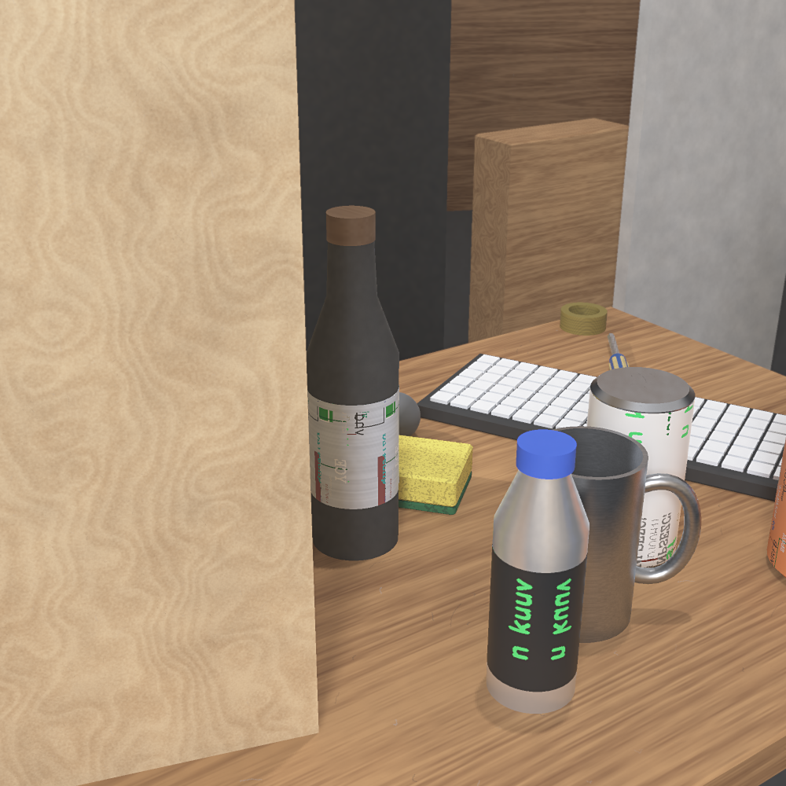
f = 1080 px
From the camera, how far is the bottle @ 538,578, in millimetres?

554 mm

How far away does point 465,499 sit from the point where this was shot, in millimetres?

802 mm

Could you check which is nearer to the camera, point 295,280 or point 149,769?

point 295,280

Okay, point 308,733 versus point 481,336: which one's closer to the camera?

point 308,733

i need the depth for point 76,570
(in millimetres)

494 mm

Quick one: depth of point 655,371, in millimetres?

712 mm

